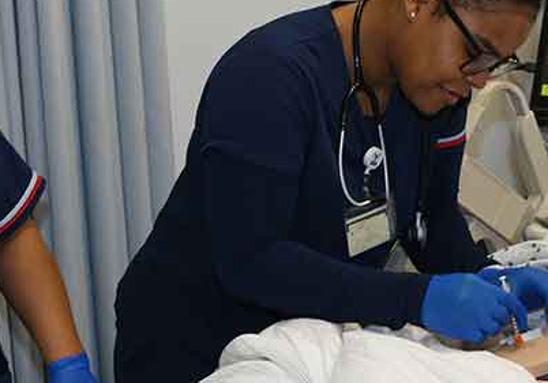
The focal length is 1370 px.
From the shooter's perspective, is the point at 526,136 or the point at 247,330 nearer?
the point at 247,330

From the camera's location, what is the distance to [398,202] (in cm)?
198

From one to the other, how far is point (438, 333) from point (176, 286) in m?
0.40

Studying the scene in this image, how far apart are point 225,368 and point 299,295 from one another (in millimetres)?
132

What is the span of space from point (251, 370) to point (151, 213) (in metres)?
1.06

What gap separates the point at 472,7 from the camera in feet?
5.59

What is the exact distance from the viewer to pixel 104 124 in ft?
8.48

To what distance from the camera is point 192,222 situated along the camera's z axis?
75.3 inches

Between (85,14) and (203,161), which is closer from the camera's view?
(203,161)

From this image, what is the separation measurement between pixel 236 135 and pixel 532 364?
1.76 feet

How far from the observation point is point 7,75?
2.51 metres

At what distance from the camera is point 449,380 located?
1540mm

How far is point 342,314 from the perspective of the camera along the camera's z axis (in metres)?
1.74

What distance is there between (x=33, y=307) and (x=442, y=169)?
63 cm

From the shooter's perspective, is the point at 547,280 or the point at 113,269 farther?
the point at 113,269

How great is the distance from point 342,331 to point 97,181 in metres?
0.92

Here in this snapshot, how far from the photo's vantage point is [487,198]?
2687mm

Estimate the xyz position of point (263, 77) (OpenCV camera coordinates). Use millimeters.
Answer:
(-13, -145, 1738)

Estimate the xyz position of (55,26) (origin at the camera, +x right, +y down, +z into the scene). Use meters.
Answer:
(-0.40, -0.30, 2.50)

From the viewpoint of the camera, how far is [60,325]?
6.31ft

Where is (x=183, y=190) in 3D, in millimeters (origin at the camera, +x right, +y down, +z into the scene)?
(-126, -2, 1915)
